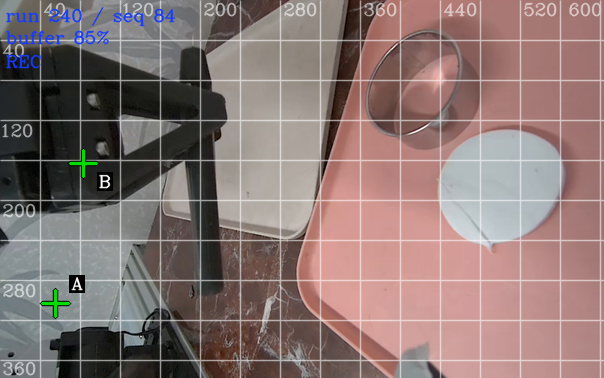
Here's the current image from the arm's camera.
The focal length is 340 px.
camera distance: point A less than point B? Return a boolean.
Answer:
False
